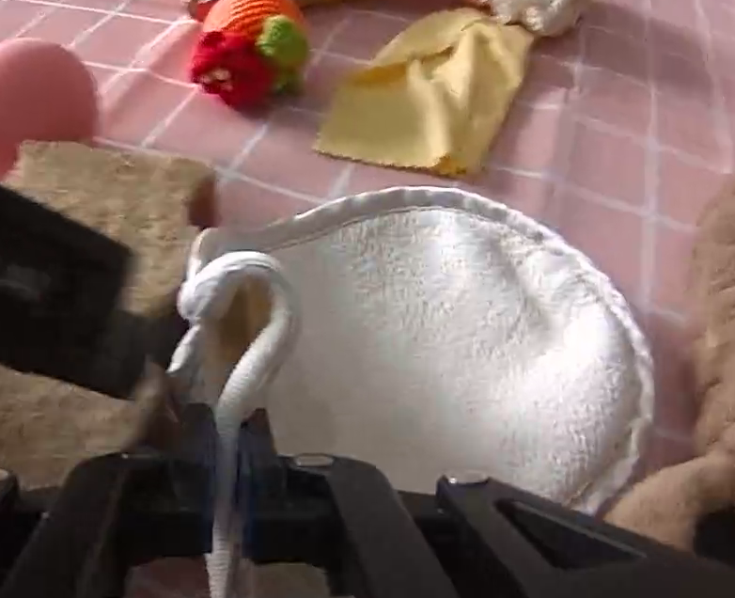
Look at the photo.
Q1. Determine the additional camera distance of the spot at <351, 342> over the spot at <676, 516>.
A. 18 mm
B. 121 mm
C. 34 mm
D. 64 mm
A1. C. 34 mm

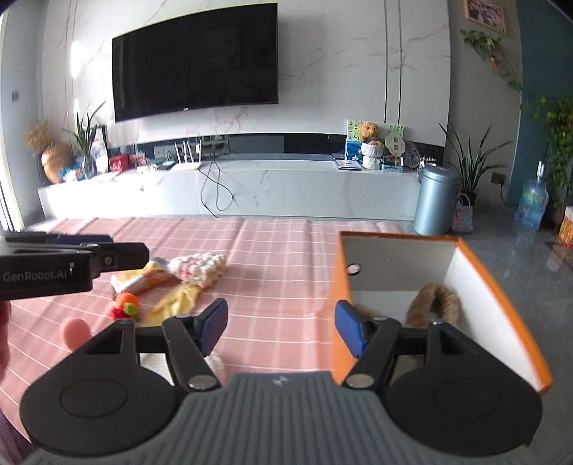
Q2. Determine the additional camera distance of the spot at <370, 115> over the spot at <500, 315>.
A. 1302 mm
B. 634 mm
A2. A. 1302 mm

